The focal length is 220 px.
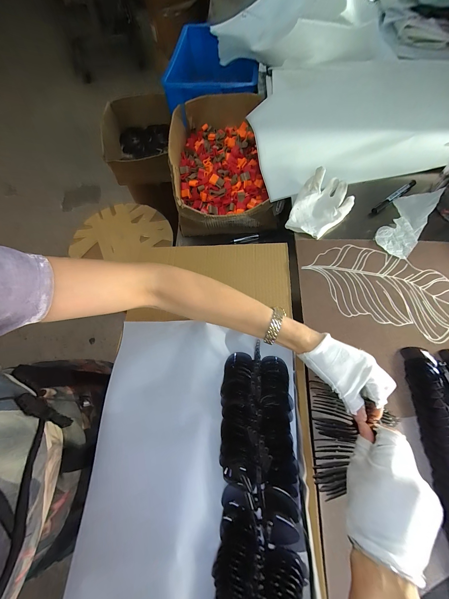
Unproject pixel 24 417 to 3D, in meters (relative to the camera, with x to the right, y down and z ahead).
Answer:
(-0.179, 0.106, 0.201)

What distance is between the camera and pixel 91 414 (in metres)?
0.412

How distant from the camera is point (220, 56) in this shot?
34.06 inches

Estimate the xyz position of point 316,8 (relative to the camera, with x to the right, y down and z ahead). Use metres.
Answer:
(0.318, -1.008, 0.780)

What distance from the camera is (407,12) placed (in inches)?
29.49

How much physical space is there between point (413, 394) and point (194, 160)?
775mm

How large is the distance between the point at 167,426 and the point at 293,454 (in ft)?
0.631

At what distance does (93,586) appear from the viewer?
284mm

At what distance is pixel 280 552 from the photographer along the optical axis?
0.279 meters

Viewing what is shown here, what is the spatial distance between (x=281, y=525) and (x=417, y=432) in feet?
0.768

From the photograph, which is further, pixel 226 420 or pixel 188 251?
pixel 188 251

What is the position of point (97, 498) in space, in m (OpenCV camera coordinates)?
(-0.178, 0.280, 0.315)

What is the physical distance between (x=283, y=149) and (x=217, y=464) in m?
0.655

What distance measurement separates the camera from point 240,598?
26.9 centimetres

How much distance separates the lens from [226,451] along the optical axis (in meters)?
0.337

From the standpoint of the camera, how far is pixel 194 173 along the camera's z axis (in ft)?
2.190

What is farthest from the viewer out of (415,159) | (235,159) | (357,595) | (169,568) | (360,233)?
(235,159)

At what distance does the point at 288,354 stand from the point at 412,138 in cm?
58.7

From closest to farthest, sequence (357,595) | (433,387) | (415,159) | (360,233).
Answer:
(357,595) → (433,387) → (360,233) → (415,159)

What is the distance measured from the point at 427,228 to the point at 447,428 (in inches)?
14.75

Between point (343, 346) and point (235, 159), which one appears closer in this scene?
point (343, 346)

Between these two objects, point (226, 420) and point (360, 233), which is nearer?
point (226, 420)

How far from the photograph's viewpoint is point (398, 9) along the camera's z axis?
2.484ft
